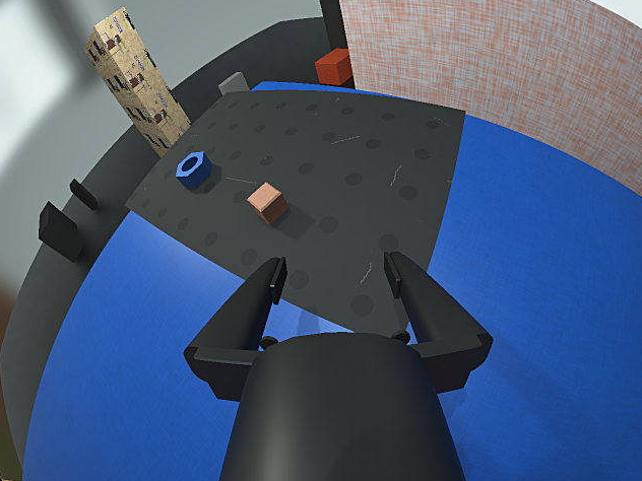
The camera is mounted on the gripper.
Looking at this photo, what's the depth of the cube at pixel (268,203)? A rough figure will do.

206 mm

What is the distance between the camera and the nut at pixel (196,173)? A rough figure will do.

267 mm

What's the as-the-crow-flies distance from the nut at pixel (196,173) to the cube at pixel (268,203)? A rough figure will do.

125 mm

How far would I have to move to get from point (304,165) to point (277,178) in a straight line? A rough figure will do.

29 mm

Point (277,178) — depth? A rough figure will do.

250 mm

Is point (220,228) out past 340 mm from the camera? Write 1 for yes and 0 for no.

0

